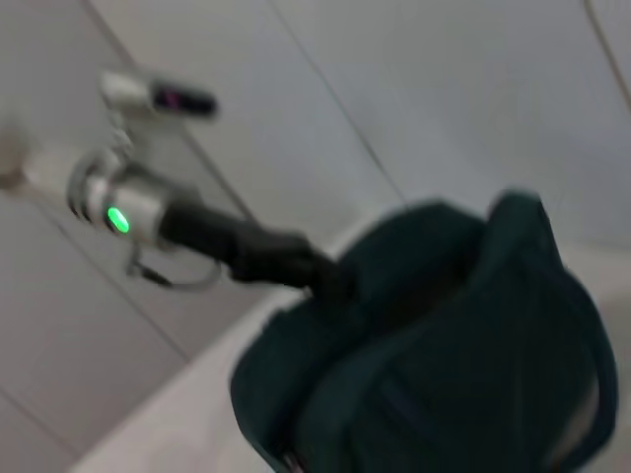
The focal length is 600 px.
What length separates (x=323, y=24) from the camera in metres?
0.653

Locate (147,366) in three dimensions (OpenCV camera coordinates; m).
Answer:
(-0.414, 0.302, 1.423)

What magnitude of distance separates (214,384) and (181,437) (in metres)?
0.075

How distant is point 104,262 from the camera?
133.1 cm

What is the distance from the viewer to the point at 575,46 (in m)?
0.421

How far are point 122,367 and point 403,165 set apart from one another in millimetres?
952

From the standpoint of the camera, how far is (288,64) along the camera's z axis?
78.2 centimetres

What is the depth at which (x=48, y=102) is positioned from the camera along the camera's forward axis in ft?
4.291

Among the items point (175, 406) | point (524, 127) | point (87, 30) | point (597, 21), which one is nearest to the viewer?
point (597, 21)

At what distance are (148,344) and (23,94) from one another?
61.5cm

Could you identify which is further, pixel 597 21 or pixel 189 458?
pixel 189 458

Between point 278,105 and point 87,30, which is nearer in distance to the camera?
point 278,105

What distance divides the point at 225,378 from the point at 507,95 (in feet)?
1.489

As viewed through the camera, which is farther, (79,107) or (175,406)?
(79,107)

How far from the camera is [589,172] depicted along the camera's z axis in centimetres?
50.1

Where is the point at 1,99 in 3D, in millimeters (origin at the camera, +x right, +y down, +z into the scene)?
(-676, -295, 1271)

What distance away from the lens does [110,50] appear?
1.332 m

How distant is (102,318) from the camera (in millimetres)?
1353

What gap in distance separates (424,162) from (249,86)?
355mm

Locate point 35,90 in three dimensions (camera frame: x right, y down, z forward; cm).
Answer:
(-61.5, -31.9, 129.1)

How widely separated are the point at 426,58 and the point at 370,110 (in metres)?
0.153

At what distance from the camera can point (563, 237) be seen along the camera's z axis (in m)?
0.594

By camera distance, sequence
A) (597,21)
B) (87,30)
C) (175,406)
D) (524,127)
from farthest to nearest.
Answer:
(87,30)
(175,406)
(524,127)
(597,21)
